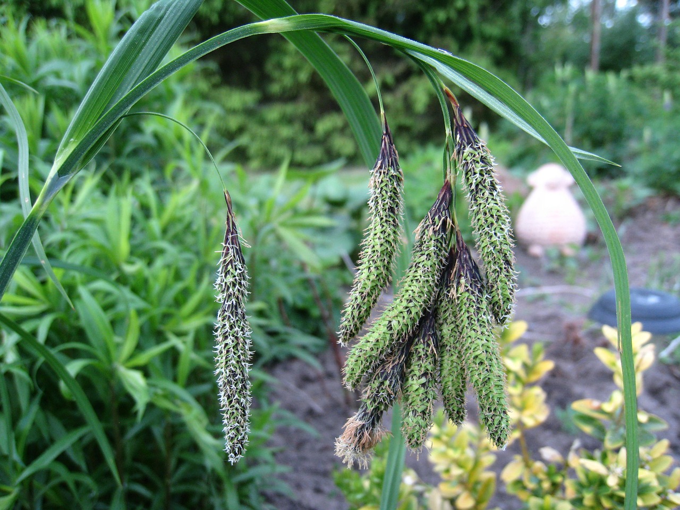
Input: For this photo, is the white ceramic sheep ornament or the surface at (420, 372) closer to the camera?
Output: the surface at (420, 372)
Input: Distance from the white ceramic sheep ornament located at (551, 213) to the surface at (394, 373)? Report lengths in centimeters.
Output: 134.5 centimeters
Input: Is the surface at (571, 257) at a shallower depth than the surface at (394, 373)? Yes or no?
Output: no
Input: Judging from the image, how far is the surface at (571, 257) from the surface at (420, 372)? Report lengths in centimeters.
Output: 142.5 centimeters
Input: How far is the surface at (498, 300) from where the picture was taken? Report lengths in centimeters.
Output: 40.0 centimeters
